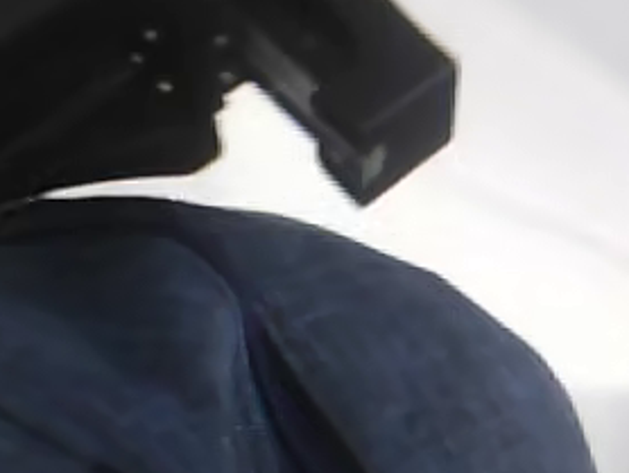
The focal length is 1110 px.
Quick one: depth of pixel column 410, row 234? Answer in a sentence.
The depth is 480 mm.

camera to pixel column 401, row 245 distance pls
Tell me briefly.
Around 476 mm.

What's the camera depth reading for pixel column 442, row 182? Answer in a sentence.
I'd estimate 496 mm.

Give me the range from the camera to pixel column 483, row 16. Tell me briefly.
Close to 536 mm.

